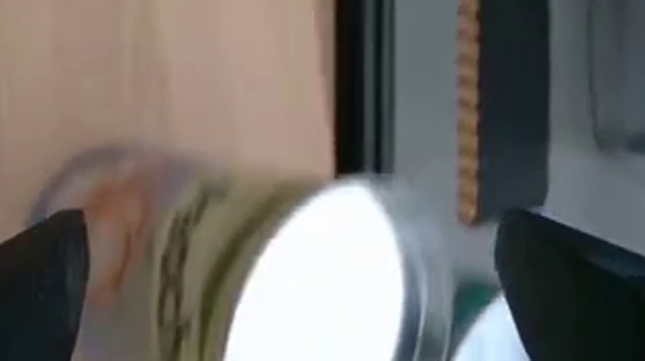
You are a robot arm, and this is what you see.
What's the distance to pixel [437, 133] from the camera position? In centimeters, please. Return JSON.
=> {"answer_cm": 183.9}
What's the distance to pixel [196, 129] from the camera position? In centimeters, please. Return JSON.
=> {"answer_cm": 23.1}
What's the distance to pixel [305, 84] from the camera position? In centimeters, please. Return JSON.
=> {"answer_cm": 26.8}
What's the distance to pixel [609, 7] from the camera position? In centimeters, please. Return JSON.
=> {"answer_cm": 247.7}
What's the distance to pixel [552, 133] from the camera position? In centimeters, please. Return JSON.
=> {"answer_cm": 228.2}
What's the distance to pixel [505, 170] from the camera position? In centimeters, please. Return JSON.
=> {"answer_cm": 209.3}
